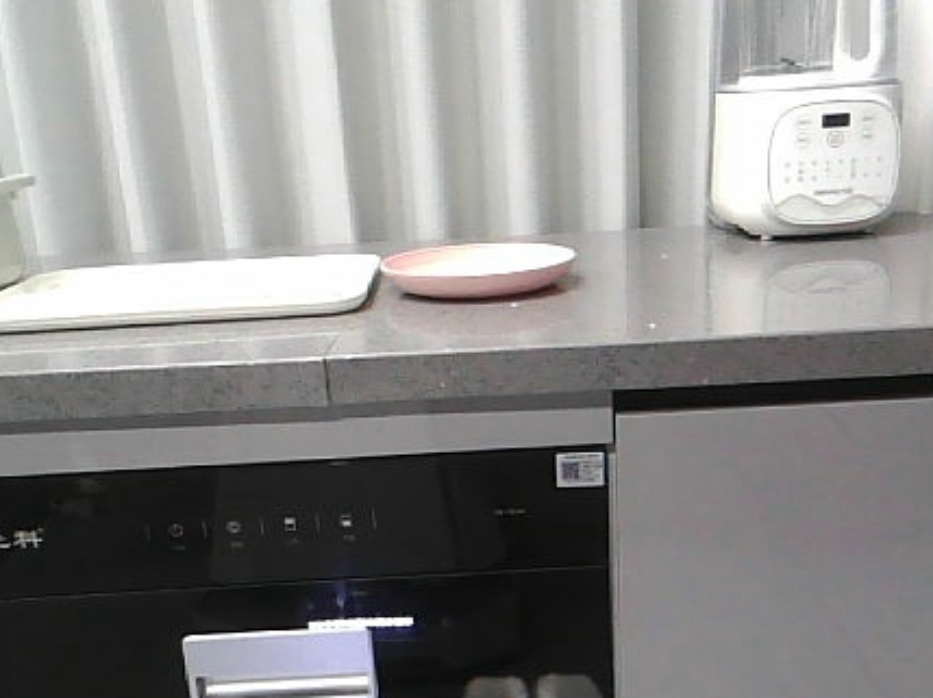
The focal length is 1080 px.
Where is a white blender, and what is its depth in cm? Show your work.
Location: (805, 98)
Edges: (714, 118), (899, 118)
Apparent size = 899 - 714 = 185 px
True size ~ 20.9 cm
Depth = focal length * true size / apparent size = 1080 * 20.9 / 185 = 122.0 cm
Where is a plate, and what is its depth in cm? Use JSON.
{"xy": [322, 283], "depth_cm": 108.9}
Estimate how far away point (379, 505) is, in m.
0.899
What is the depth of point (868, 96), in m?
1.187
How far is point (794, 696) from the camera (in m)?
0.971
